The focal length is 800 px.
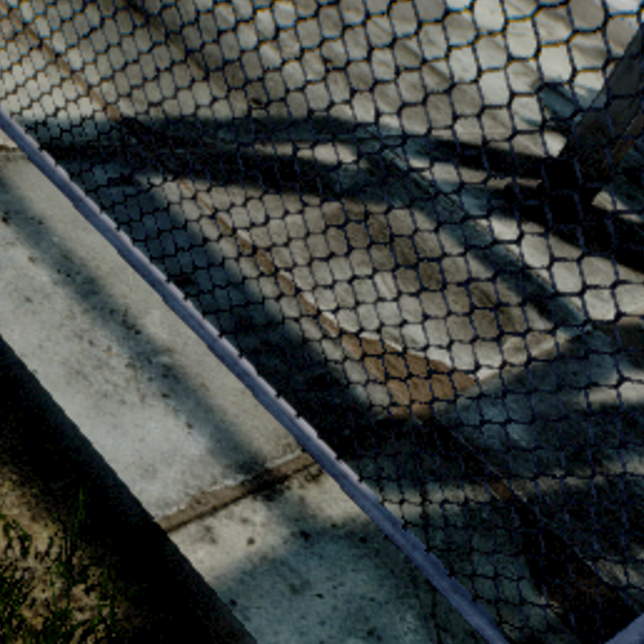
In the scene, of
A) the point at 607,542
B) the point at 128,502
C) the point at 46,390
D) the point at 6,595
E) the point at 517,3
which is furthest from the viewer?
the point at 517,3

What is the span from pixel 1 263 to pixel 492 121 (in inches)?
198

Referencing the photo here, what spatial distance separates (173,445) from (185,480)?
16 centimetres

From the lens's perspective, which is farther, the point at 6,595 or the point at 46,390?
the point at 46,390

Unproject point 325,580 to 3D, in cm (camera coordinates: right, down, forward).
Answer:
(1, 84, 248)

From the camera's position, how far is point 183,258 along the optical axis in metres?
3.62

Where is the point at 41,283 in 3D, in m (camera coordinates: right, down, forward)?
(-1.06, -0.12, 3.09)

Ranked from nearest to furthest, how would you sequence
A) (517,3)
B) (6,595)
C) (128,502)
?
(6,595)
(128,502)
(517,3)

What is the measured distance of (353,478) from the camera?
2635 millimetres

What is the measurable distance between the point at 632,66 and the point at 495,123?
5.69 feet

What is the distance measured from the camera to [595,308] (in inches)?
199

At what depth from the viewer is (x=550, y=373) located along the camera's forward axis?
419cm

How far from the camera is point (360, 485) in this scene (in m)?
2.62

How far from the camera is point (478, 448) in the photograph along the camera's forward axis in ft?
11.2

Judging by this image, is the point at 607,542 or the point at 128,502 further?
the point at 607,542

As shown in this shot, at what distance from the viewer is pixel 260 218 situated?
4.19 m

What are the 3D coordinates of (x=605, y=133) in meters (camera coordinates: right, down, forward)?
(1.86, -1.16, 5.64)

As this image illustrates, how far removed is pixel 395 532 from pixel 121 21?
409cm

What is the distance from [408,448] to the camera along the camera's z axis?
3.20 metres

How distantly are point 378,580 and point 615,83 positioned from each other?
4144mm

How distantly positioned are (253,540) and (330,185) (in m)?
2.76

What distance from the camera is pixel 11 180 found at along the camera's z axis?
3547 millimetres
